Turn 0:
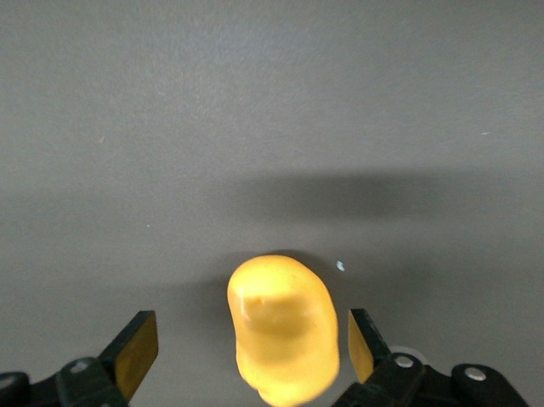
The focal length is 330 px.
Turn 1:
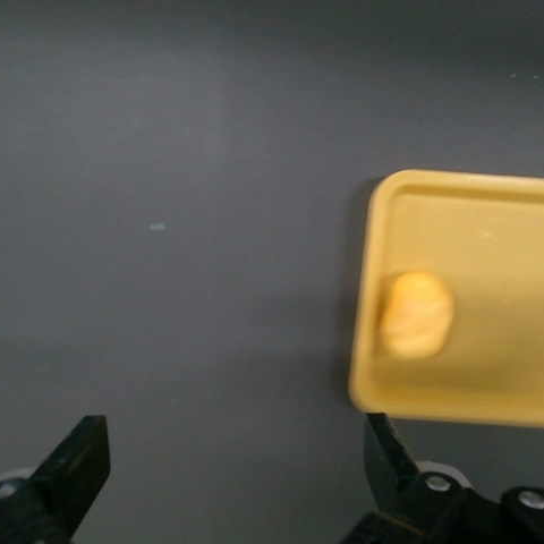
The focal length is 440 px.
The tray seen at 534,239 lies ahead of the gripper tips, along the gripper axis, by 308mm.
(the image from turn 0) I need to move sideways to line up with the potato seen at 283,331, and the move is 15mm right.
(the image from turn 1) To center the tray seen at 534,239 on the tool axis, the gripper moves 296mm right and 75mm up.
